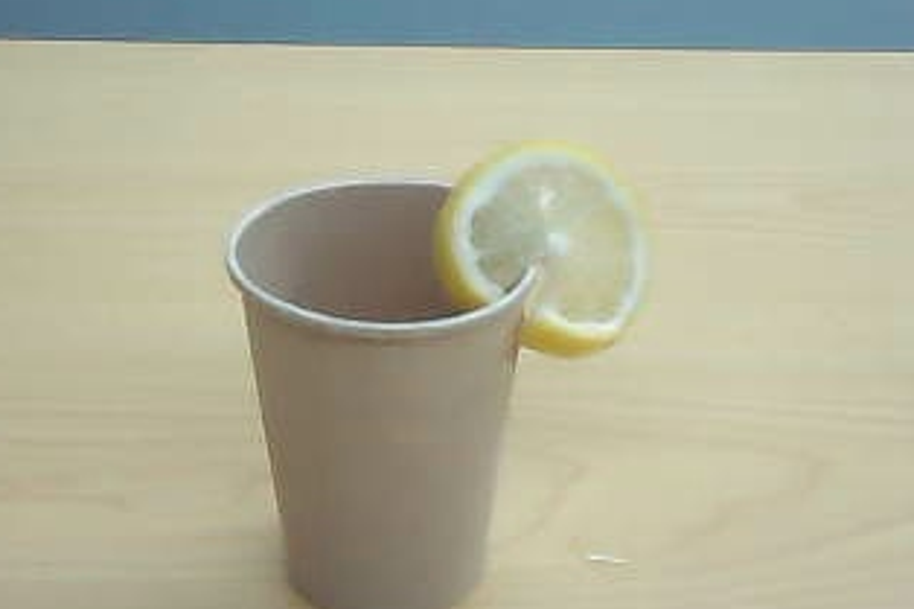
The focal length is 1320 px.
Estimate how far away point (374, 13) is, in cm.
72.8
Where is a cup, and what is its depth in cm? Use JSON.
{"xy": [385, 383], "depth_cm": 29.0}
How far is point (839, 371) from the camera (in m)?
0.44
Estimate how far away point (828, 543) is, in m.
0.36
